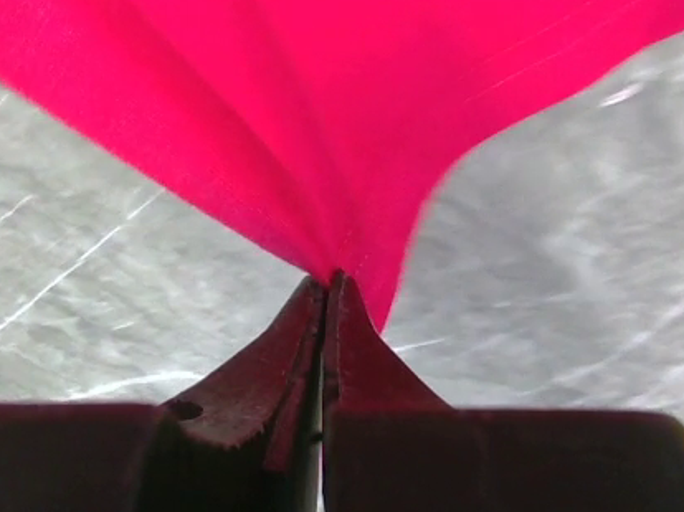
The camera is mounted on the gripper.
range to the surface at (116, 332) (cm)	20.6
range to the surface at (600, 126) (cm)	17.7
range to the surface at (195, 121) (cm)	15.7
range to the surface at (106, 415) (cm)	3.5
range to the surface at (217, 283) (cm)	19.7
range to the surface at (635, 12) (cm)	15.5
